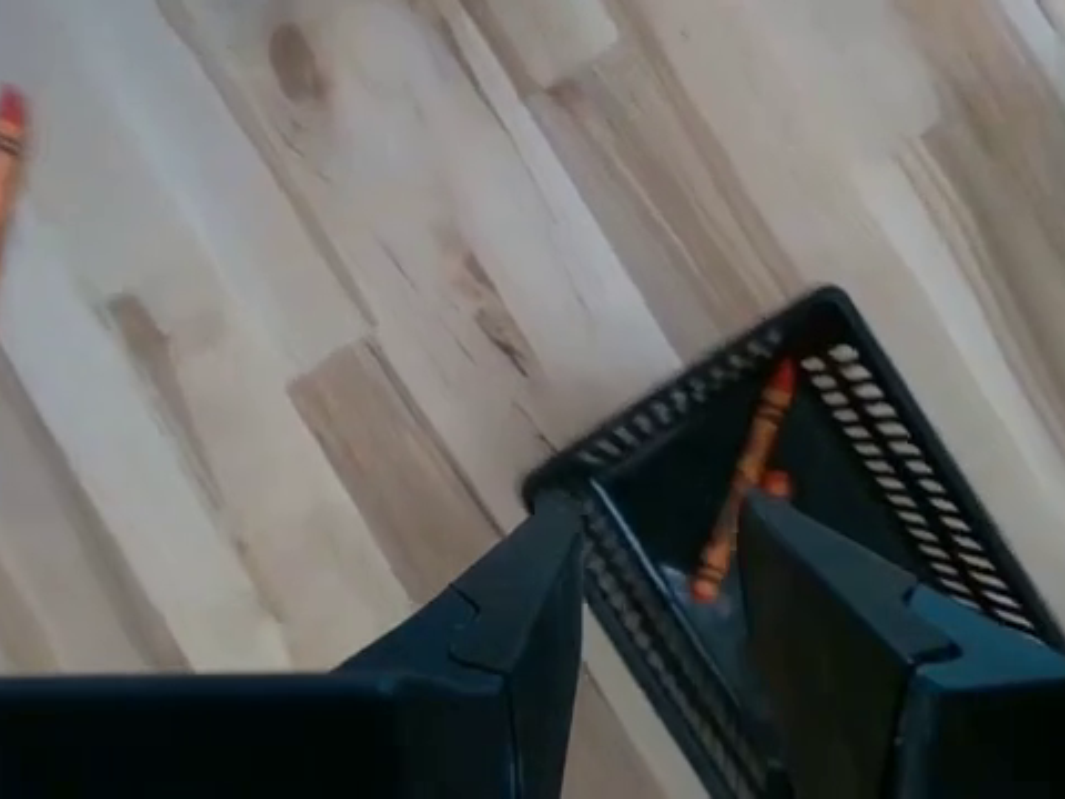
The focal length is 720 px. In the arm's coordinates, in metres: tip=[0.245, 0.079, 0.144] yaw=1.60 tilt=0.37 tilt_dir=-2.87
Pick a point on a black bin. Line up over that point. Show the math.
Black bin: pixel (644, 473)
Where the gripper would land: (671, 450)
Gap right in the picture ~ -0.009 m
Gap up in the picture ~ -0.009 m
Picture right, in the arm's axes = (cos(yaw), sin(yaw)) = (cos(1.60), sin(1.60)) = (-0.029, 1.000)
Picture up, in the arm's axes = (-sin(yaw), cos(yaw)) = (-1.000, -0.029)
Move = gap right * picture right + gap up * picture up = -0.009 * (-0.029, 1.000) + (-0.009) * (-1.000, -0.029) = (0.009, -0.009) m
Goal = tip + move = (0.245, 0.079) + (0.009, -0.009) = (0.254, 0.070) m
Length of the move = sqrt(0.009**2 + (-0.009)**2) = 0.013 m
Lined up before moving (within 0.02 m)? 0.013 < 0.02, so yes
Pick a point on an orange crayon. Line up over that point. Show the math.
Orange crayon: pixel (713, 567)
Where the gripper would land: (671, 450)
Gap right in the picture ~ 0.016 m
Gap up in the picture ~ -0.042 m
Picture right, in the arm's axes = (cos(yaw), sin(yaw)) = (cos(1.60), sin(1.60)) = (-0.029, 1.000)
Picture up, in the arm's axes = (-sin(yaw), cos(yaw)) = (-1.000, -0.029)
Move = gap right * picture right + gap up * picture up = 0.016 * (-0.029, 1.000) + (-0.042) * (-1.000, -0.029) = (0.042, 0.017) m
Goal = tip + move = (0.245, 0.079) + (0.042, 0.017) = (0.287, 0.096) m
Length of the move = sqrt(0.042**2 + 0.017**2) = 0.045 m
Lined up before moving (within 0.02 m)? 0.045 >= 0.02, so no
